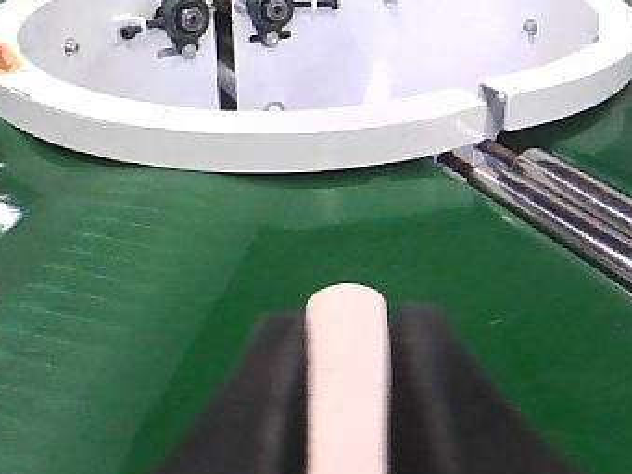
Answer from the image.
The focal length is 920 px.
Comparing how far the surface at (503, 226) and the surface at (28, 150) are from the camera, the farther is the surface at (28, 150).
The camera sees the surface at (414, 200) at a depth of 63.2 cm.
Looking at the surface at (455, 241) and the surface at (30, 106), what sits nearer the lens is the surface at (455, 241).
From the surface at (503, 226) to the surface at (414, 200) it is 6.6 cm.
In this image, the depth of the surface at (169, 136) is roughly 65.3 cm.
The camera sees the surface at (232, 363) at a depth of 48.0 cm.
